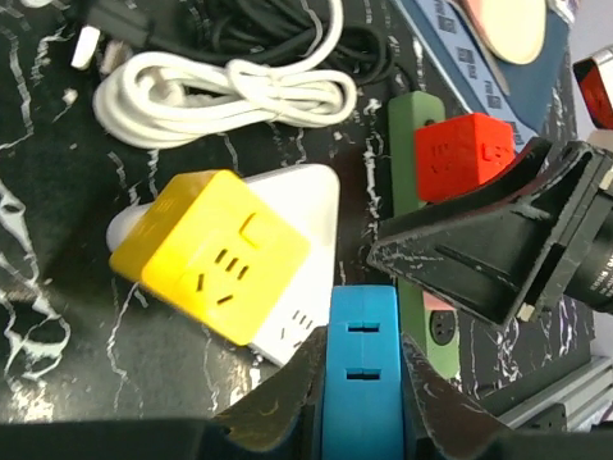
Input: In normalised coordinates running from -1 at the right edge to +1 at the left edge, is the yellow cube socket's horizontal coordinate positive or negative?
Output: Positive
Input: Suppose the arm on whichever side of the frame is closer handles the yellow cube socket. Is that the right-side arm?
Output: No
